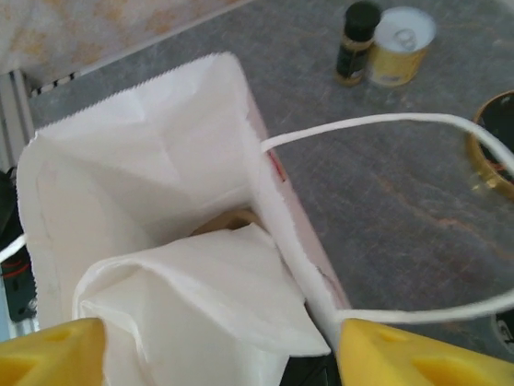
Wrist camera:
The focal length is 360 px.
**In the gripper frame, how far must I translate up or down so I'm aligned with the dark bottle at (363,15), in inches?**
3.3 up

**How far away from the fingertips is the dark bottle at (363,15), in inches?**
16.9

